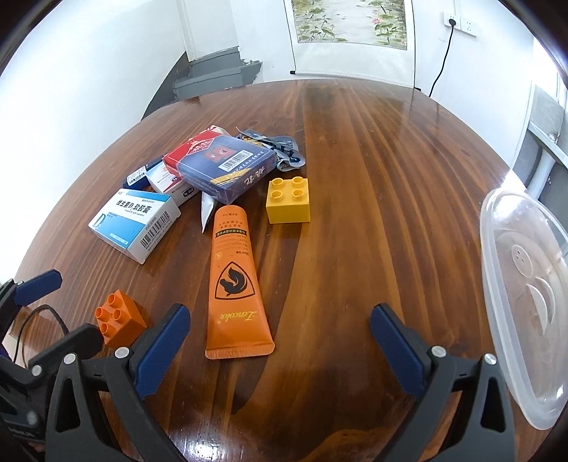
If I want to set a napkin beside the orange brick at (121, 323) on the side facing the yellow toy brick at (288, 196), which side of the orange brick at (121, 323) is that in the image, right or left?
Right
If the orange brick at (121, 323) were slid straight up to the top edge of the photo, would it still be in the right half?
No
Reading the photo as a north-up map, which of the yellow toy brick at (288, 196) or the orange squeeze tube would you reach first when walking in from its northern edge?
The yellow toy brick
